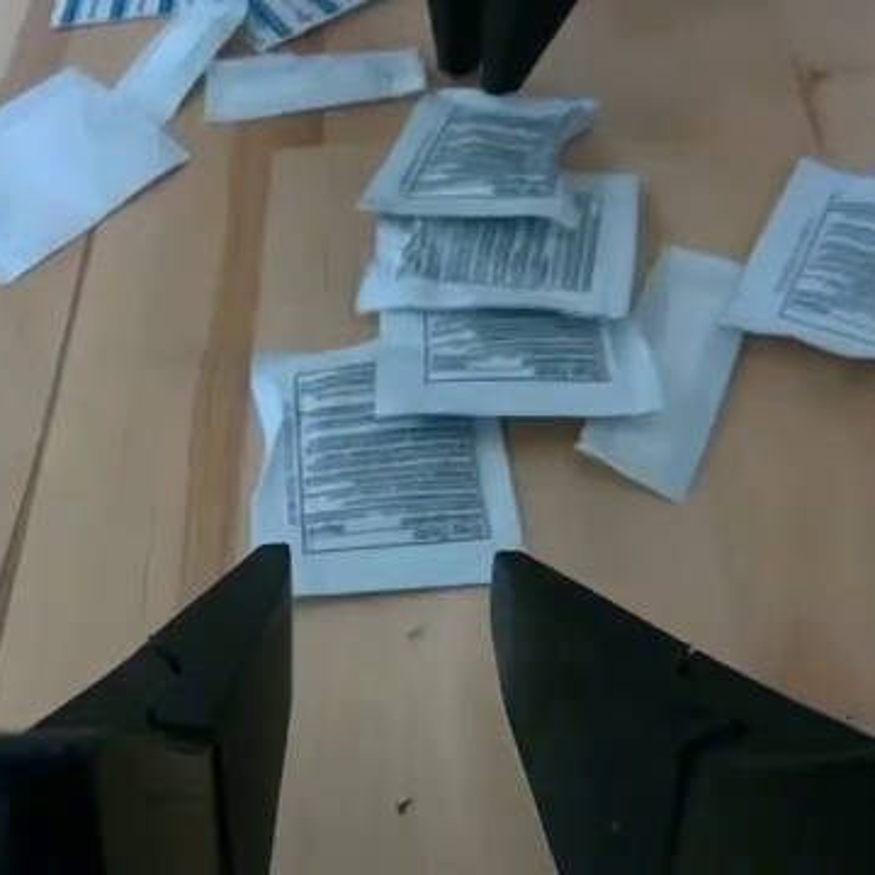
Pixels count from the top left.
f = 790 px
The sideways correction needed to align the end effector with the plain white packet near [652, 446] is 5.0 cm to the right.
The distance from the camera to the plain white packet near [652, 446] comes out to 14.6 cm.
